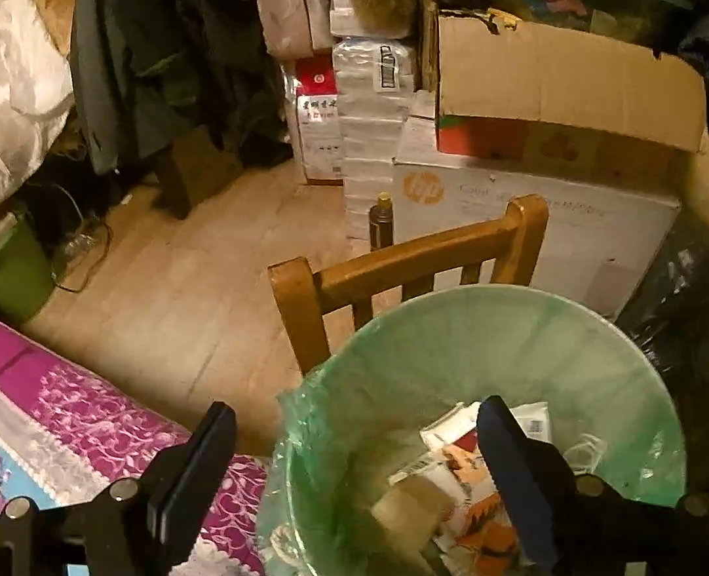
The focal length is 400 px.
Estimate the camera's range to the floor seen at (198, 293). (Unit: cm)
The camera is 103.6 cm from the floor seen at (198, 293).
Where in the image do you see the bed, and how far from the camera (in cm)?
(47, 418), 24.4 cm
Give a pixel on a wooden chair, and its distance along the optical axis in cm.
(400, 274), 32.4 cm
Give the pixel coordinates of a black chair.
I'd need a view that shows the black chair, and this one doesn't.
